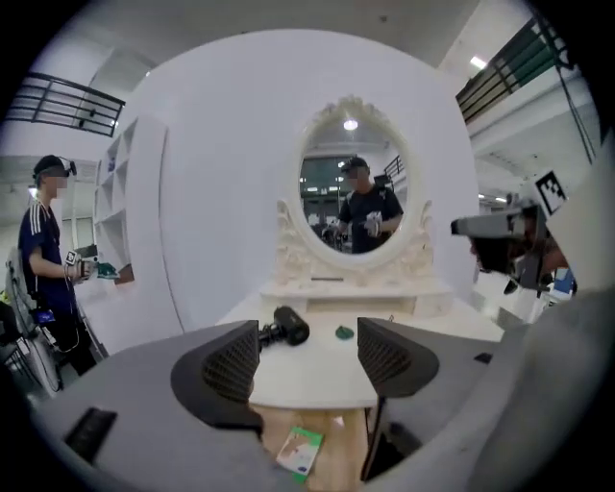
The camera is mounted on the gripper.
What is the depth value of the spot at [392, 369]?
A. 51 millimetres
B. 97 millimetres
A
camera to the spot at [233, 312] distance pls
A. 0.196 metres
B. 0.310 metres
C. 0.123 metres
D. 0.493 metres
D
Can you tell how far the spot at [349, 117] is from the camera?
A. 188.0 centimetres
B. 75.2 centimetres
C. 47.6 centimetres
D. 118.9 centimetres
C
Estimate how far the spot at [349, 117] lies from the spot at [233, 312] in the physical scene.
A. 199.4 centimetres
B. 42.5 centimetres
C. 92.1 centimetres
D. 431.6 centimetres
C
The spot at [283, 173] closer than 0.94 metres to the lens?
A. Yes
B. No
A
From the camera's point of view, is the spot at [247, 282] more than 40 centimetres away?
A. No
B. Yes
B
